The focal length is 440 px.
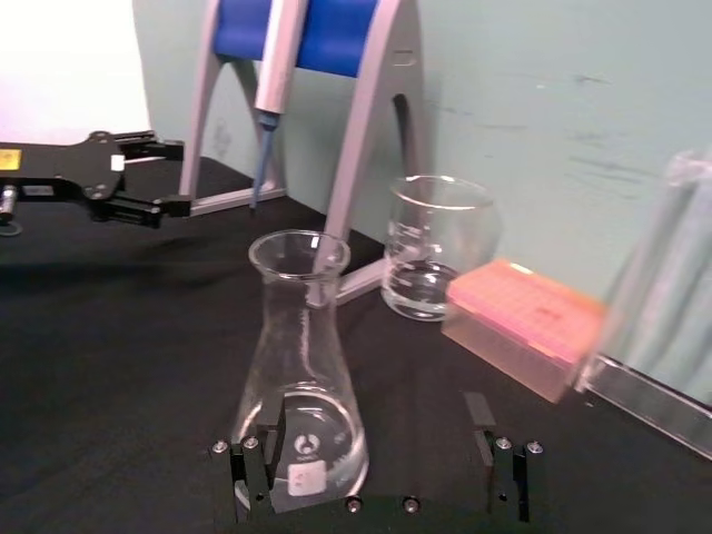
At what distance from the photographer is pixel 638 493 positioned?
268 millimetres

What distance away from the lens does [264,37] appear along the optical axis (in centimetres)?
45.0

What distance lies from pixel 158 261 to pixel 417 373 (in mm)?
304

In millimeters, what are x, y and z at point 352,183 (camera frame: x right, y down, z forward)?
(-1, -72, 375)

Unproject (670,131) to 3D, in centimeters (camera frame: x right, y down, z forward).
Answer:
(22.5, -9.6, 30.8)

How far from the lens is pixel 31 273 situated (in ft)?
1.429

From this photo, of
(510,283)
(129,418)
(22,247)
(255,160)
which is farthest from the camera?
(255,160)

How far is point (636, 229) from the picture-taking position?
0.342m

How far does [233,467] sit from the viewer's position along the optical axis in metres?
0.133

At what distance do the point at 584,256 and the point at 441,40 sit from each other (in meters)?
0.243

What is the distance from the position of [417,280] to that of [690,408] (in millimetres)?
232

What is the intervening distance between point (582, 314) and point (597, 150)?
13.1 cm

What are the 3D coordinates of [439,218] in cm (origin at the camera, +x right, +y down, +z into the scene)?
(7.2, -4.0, 36.4)

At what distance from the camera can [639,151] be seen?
326 millimetres

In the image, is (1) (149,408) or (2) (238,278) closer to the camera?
(1) (149,408)

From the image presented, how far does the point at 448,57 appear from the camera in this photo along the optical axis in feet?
1.377

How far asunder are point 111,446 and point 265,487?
0.656 ft

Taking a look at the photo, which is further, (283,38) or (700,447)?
(283,38)

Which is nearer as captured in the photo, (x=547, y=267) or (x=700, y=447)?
(x=700, y=447)

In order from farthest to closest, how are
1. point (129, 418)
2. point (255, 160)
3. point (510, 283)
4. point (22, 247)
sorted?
point (255, 160), point (22, 247), point (510, 283), point (129, 418)

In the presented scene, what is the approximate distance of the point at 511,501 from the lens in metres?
0.120

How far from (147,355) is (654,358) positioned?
0.412m

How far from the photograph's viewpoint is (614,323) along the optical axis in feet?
1.156
